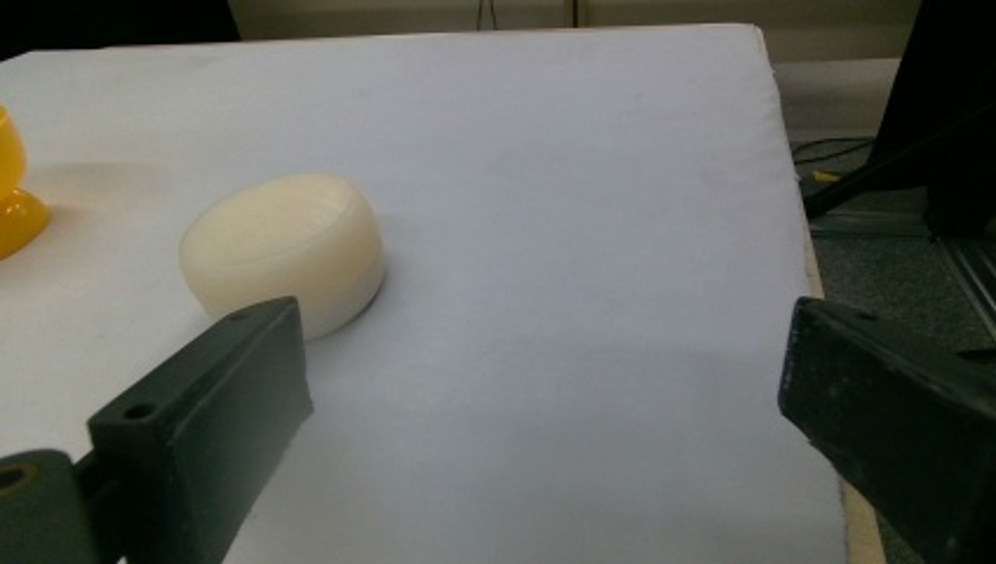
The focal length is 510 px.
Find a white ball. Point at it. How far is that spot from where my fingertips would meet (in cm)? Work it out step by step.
Where the fingertips would meet: pixel (537, 311), depth ≈ 11.2 cm
White ball: pixel (280, 240), depth ≈ 16.4 cm
Forward = object depth - fingertip depth = 16.4 - 11.2 = 5.2 cm
Right of the fingertips ≈ -7.9 cm
Down from the fingertips ≈ -2.0 cm
Distance = √(forward² + right² + down²) = √(5.2² + (-7.9)² + (-2.0)²) = 9.7 cm
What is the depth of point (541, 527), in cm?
12.2
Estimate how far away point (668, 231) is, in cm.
19.9
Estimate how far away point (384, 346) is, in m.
0.173
